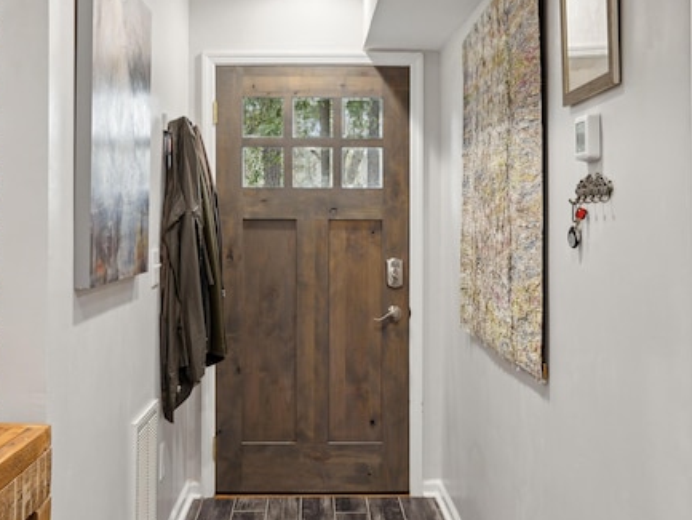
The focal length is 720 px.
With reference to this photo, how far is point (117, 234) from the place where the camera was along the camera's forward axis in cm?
201

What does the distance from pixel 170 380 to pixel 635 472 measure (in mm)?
1811

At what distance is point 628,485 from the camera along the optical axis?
147 centimetres

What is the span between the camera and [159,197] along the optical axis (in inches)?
107

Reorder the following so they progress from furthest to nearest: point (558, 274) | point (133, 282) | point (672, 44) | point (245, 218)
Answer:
point (245, 218)
point (133, 282)
point (558, 274)
point (672, 44)

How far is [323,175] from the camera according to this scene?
3.55 m

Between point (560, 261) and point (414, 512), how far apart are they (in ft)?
6.39

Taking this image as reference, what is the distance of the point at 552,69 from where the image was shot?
193 cm

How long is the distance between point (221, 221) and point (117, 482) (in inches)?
62.2

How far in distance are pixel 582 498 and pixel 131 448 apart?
4.55 ft

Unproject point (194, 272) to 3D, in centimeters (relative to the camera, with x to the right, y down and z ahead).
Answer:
(-60, 5, 281)

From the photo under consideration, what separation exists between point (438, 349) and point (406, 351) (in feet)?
0.52

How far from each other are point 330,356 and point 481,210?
1330 mm

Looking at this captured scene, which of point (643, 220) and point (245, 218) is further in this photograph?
point (245, 218)

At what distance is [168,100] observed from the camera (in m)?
2.92

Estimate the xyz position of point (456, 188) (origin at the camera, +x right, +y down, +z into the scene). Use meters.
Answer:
(0.47, -0.31, 3.14)

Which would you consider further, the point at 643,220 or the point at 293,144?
the point at 293,144

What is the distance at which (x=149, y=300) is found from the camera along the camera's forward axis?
261 cm

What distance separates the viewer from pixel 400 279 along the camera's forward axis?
11.8ft

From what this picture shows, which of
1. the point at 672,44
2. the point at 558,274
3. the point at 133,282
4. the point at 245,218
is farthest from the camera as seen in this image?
the point at 245,218

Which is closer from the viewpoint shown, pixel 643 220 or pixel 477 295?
pixel 643 220

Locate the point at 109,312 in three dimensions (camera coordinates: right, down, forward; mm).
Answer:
(-687, 153, 2074)

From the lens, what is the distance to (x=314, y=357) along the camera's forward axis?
3.60 m
